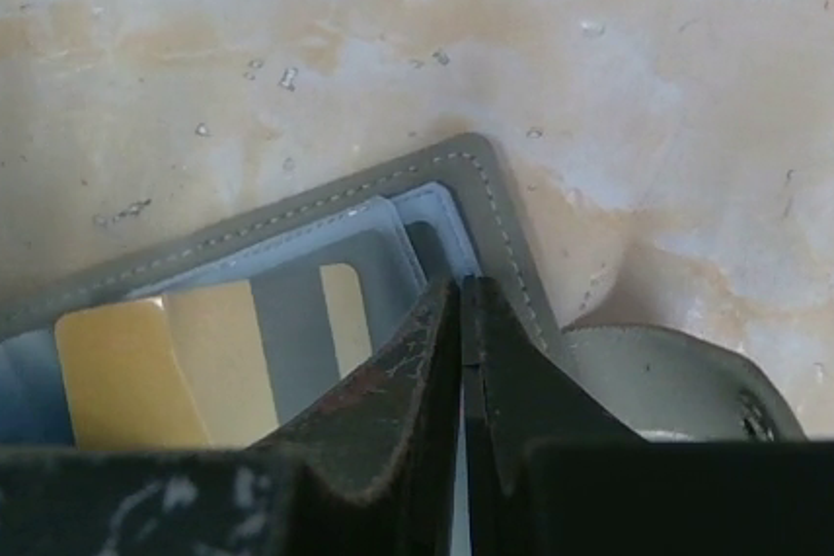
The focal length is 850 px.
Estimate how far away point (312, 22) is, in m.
0.157
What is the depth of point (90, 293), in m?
0.159
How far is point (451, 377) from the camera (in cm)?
10.1
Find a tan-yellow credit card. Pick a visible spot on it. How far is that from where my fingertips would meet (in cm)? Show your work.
Where the fingertips would meet: at (463, 291), depth ≈ 14.9 cm
Tan-yellow credit card: at (195, 365), depth ≈ 15.3 cm
Ahead = object depth - fingertip depth = 15.3 - 14.9 = 0.4 cm
Right of the fingertips ≈ -4.9 cm
Down from the fingertips ≈ 1.4 cm
Straight-line distance = √(ahead² + right² + down²) = √(0.4² + (-4.9)² + 1.4²) = 5.1 cm
